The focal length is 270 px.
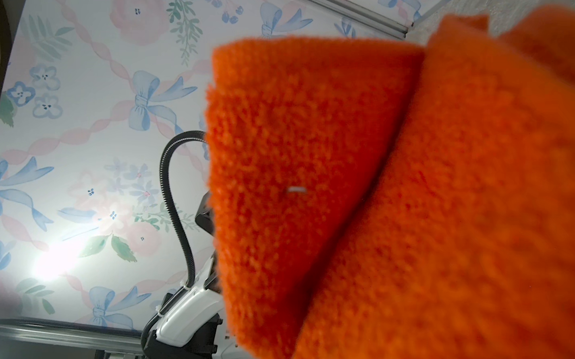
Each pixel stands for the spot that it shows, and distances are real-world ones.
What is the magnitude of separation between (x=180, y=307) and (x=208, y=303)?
60mm

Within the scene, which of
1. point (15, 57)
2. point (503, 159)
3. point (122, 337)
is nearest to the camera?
point (503, 159)

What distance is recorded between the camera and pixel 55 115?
72.9cm

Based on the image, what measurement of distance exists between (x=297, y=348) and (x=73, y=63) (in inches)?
35.87

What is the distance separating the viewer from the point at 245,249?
60mm

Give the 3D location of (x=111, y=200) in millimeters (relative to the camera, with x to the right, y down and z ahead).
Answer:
(-467, 53, 764)

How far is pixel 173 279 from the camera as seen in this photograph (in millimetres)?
813

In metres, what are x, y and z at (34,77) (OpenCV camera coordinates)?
(-0.615, -0.233, 0.717)

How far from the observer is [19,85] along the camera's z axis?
28.09 inches

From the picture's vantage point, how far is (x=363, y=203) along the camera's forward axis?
0.062 meters

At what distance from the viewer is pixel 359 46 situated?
0.187 feet

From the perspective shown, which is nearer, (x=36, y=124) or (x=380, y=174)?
(x=380, y=174)

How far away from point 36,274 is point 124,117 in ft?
1.487

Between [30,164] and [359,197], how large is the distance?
3.075ft

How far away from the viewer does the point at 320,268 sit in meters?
0.063

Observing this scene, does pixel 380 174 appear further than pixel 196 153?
No

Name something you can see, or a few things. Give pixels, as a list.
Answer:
- fluffy orange cloth [483,212]

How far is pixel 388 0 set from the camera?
72.7 cm
